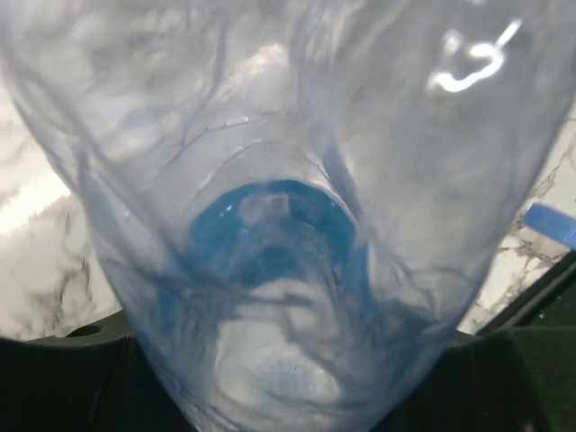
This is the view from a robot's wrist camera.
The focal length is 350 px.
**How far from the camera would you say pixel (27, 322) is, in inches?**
7.3 inches

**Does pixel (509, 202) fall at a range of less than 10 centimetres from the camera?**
no

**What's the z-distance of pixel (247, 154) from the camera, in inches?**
8.1 inches

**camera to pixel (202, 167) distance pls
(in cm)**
19.4 centimetres

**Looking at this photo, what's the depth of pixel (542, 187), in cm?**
29.5 centimetres

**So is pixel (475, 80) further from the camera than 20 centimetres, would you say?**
yes

